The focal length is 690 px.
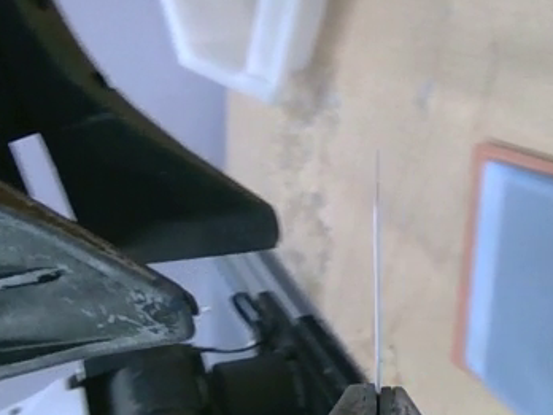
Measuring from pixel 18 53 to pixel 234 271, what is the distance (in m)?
0.439

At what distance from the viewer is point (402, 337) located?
14.71 inches

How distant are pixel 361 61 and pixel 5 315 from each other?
0.866 feet

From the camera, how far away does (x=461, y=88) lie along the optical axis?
305mm

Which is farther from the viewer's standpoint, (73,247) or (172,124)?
(172,124)

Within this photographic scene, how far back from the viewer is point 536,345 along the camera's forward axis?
249 mm

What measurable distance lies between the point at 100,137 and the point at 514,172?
151 millimetres

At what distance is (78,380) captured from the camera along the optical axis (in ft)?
1.487

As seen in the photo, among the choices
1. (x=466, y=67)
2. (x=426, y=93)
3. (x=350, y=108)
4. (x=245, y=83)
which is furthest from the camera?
(x=245, y=83)

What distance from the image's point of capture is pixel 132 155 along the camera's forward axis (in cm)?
23.8

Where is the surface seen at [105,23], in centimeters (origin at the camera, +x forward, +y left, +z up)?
(64.8, 14.3, 15.7)

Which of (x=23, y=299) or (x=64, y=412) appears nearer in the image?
(x=23, y=299)

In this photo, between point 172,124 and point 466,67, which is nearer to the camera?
point 466,67

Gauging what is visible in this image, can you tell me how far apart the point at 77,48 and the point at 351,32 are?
197 millimetres

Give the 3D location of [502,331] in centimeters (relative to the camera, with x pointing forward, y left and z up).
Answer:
(26.9, -9.3, -5.0)

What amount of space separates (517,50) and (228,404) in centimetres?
30.5

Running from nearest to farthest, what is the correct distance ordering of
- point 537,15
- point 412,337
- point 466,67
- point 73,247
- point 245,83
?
1. point 73,247
2. point 537,15
3. point 466,67
4. point 412,337
5. point 245,83

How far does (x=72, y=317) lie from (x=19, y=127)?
89mm

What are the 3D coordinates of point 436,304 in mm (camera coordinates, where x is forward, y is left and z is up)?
(338, -81, -49)

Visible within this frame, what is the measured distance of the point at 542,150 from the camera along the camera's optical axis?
0.256 meters

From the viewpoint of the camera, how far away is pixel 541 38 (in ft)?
0.833

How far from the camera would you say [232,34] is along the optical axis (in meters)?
0.479

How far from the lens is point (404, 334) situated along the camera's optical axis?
0.373 m
